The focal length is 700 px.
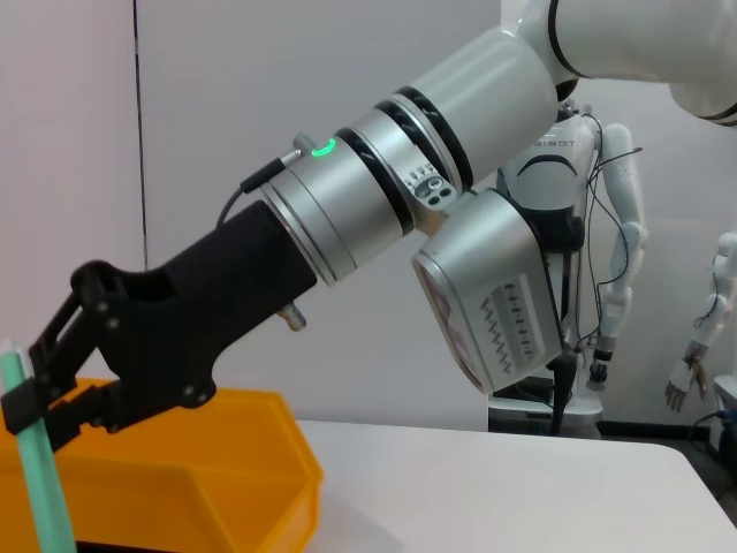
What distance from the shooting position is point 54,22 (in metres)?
0.635

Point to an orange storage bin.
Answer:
(220, 485)

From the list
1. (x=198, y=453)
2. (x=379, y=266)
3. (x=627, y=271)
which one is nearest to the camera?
(x=198, y=453)

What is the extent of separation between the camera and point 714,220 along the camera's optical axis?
2504 millimetres

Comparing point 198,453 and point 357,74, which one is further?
point 357,74

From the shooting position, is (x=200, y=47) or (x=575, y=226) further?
(x=575, y=226)

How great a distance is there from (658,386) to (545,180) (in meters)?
1.003

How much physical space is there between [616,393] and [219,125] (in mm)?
2305

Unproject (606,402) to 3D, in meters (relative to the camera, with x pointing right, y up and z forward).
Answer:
(0.936, -0.471, 2.698)

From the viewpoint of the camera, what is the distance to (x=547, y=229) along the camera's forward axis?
2303 mm

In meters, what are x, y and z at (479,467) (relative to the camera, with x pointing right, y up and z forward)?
(0.115, -0.182, 0.681)

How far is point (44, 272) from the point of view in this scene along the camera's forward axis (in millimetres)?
641

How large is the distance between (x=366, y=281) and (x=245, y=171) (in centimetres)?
18.1

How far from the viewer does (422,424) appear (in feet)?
2.654

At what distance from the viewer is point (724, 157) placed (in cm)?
245.9

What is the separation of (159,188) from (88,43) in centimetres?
16.8

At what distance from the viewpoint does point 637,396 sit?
8.786 ft

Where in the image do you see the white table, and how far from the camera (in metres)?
(518, 485), 0.641 metres

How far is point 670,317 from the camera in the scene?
2.593 meters
